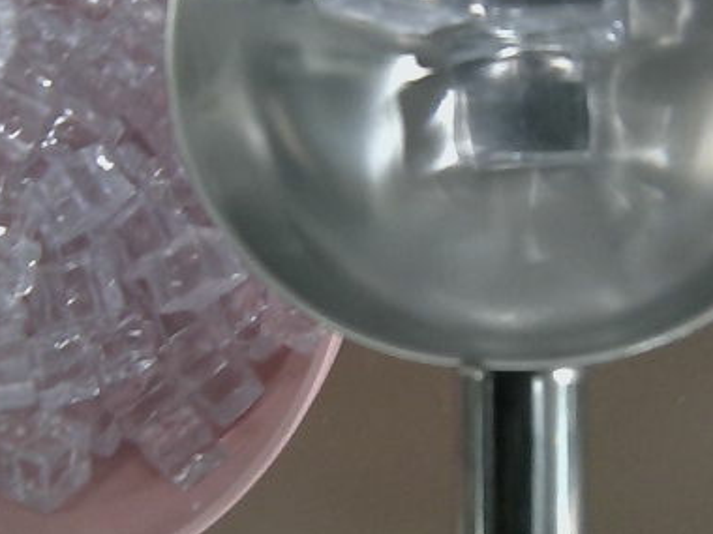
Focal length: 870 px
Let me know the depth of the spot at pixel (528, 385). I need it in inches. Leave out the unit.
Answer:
4
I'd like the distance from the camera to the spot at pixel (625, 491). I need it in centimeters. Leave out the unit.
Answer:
29
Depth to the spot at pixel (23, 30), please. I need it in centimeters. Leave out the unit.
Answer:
28
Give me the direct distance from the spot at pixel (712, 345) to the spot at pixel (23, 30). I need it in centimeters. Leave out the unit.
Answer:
24
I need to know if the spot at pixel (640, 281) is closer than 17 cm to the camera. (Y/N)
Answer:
Y
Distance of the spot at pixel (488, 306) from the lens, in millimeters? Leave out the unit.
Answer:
126
